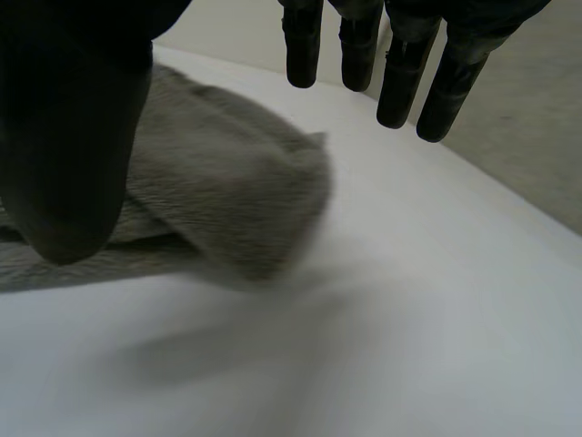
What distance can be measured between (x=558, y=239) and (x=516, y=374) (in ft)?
1.194

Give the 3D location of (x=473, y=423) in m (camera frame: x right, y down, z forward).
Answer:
(0.099, 0.112, 0.190)

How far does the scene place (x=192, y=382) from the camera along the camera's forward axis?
0.158 m

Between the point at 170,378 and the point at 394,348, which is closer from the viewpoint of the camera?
the point at 170,378

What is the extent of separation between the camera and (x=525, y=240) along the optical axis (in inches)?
17.47

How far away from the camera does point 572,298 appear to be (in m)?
0.357

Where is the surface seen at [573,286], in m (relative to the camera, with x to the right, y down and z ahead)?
(0.308, 0.076, 0.382)

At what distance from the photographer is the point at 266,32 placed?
27.13 inches

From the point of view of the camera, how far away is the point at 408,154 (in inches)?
22.51

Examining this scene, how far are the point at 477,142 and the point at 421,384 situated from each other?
2.009 ft

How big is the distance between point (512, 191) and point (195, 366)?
64.8 centimetres

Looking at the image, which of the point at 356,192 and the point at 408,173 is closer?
the point at 356,192

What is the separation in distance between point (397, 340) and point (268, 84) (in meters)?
0.525

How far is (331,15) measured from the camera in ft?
2.407

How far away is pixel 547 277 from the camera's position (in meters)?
0.377

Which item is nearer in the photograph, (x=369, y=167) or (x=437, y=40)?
(x=369, y=167)

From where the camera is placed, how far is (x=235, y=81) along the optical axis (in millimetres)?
587

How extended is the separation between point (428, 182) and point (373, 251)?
0.810 ft

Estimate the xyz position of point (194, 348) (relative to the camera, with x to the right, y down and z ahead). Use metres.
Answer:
(-0.046, 0.065, 0.174)

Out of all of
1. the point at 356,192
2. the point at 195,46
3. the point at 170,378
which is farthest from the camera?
the point at 195,46

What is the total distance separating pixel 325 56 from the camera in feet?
2.577

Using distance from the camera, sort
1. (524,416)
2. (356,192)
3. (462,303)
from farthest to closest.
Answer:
(356,192)
(462,303)
(524,416)

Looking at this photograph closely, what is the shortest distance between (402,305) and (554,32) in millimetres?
605
